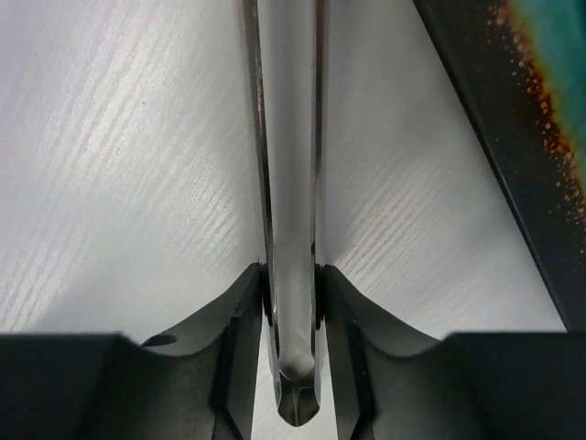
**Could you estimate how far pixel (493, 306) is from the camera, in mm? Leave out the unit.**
161

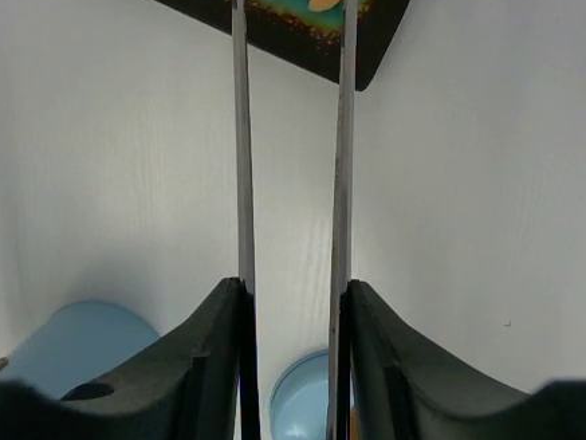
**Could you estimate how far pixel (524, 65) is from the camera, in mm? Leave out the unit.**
317

